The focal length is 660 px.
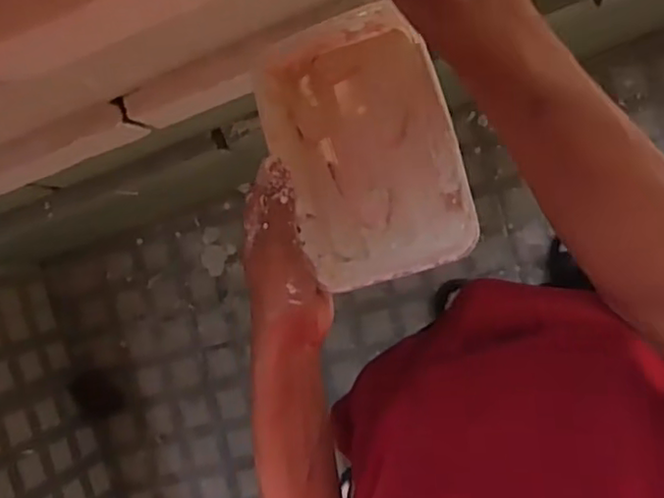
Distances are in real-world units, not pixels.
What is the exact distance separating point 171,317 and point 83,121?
918 millimetres

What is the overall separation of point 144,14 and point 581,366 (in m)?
0.46

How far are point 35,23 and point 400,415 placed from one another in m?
0.43

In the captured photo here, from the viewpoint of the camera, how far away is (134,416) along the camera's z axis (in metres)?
1.67

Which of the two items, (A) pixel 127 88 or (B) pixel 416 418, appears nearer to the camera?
(B) pixel 416 418

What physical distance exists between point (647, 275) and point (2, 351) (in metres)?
1.43

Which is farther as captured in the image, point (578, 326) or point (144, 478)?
point (144, 478)

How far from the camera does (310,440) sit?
439mm

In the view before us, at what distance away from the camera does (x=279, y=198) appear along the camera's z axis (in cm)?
42.2

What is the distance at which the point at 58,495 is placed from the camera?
1477 mm

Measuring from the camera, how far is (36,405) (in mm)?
1530

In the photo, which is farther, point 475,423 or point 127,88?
point 127,88

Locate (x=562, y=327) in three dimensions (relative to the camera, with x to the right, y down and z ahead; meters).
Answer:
(0.165, 0.056, 0.464)

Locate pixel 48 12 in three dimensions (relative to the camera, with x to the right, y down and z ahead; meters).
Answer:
(-0.235, -0.197, 0.556)

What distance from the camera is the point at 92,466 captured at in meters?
1.59

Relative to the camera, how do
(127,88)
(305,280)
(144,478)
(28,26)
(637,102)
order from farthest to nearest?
(144,478) → (637,102) → (127,88) → (28,26) → (305,280)

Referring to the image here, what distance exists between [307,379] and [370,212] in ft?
0.39

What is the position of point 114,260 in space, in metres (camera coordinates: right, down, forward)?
(-0.535, 0.028, 1.667)

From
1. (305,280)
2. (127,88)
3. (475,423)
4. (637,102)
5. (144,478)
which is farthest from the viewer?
(144,478)

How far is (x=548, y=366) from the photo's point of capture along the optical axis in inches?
16.22

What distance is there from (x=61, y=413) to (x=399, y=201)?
4.541 feet

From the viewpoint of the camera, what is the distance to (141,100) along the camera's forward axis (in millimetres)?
824

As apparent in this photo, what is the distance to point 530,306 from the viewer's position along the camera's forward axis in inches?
20.51
